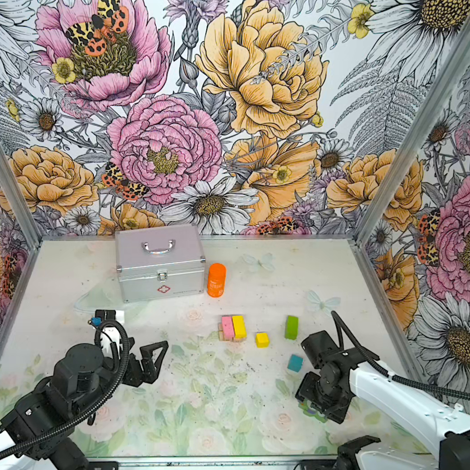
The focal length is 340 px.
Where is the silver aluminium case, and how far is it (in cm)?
(158, 262), 98.0 cm
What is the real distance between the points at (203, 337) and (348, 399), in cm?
39.3
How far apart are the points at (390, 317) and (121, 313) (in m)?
0.892
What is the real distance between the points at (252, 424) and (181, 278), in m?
0.426
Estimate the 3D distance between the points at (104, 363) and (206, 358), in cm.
39.3
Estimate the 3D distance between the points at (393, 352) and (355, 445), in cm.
40.0
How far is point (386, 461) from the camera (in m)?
0.587
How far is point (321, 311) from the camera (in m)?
1.046
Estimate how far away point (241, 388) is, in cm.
89.1
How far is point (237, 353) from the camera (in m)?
0.956
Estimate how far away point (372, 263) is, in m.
1.225
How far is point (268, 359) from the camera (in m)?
0.946
